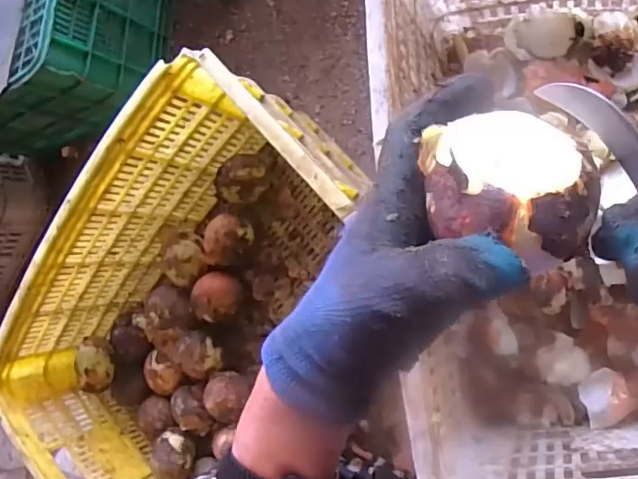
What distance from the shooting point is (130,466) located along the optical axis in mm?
741

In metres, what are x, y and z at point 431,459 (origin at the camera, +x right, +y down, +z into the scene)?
(0.084, 0.169, 0.411)

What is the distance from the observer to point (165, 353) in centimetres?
79.5

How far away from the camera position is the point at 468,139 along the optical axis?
0.795 feet

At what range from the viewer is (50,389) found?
76.4 centimetres

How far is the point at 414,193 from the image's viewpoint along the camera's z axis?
24.9 centimetres

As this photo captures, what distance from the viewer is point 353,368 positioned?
246mm

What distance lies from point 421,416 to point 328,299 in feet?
0.724

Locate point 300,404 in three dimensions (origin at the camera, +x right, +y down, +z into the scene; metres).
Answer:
(-0.010, 0.074, 0.255)

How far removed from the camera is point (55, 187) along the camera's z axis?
100.1cm

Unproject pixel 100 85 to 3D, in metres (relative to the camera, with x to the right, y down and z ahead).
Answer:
(-0.329, -0.235, 0.772)

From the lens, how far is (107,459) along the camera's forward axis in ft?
2.368

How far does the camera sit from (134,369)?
81.6 centimetres
